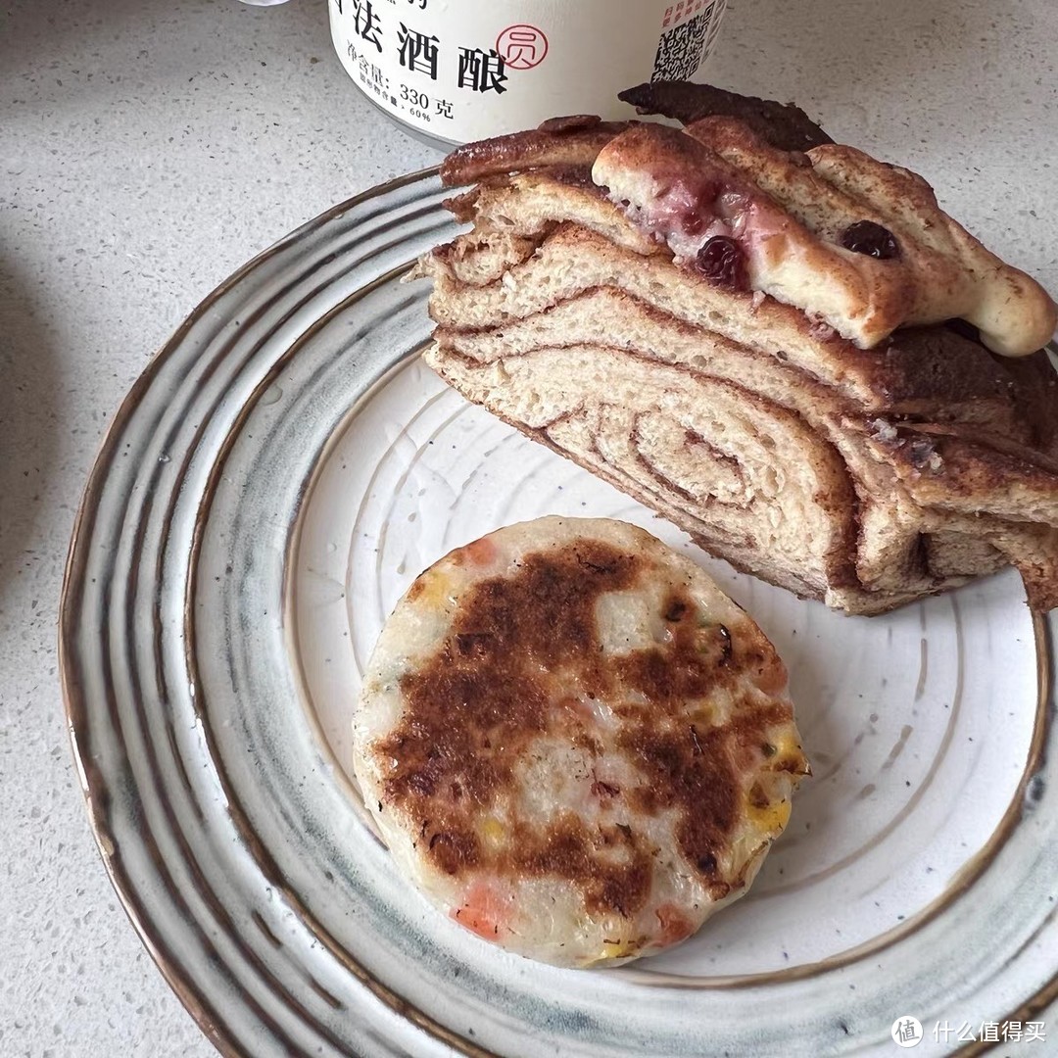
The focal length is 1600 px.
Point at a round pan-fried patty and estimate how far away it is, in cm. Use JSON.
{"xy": [577, 740], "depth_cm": 29.4}
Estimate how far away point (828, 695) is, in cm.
32.2
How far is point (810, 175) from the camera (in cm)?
29.5
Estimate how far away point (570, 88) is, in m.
0.351
